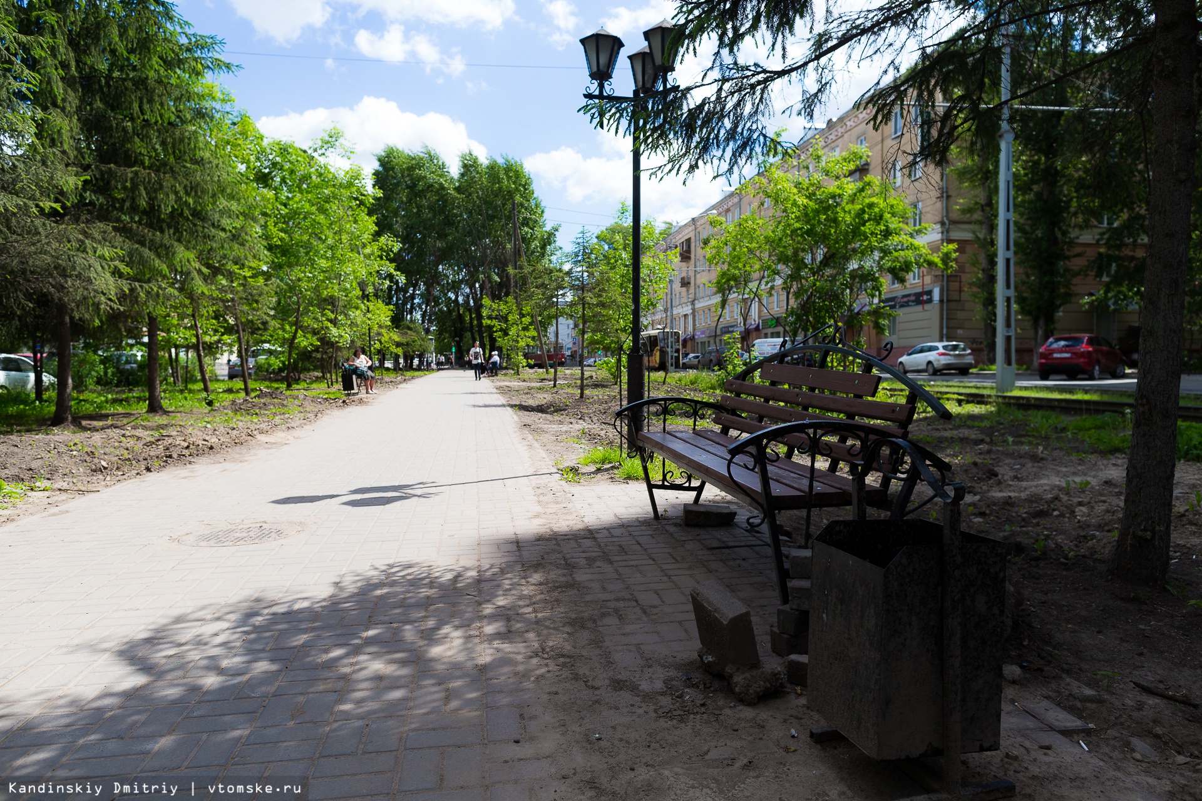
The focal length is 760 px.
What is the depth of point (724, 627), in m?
3.029
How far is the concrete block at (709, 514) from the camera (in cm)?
569.1
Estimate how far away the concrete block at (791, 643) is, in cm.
318.0
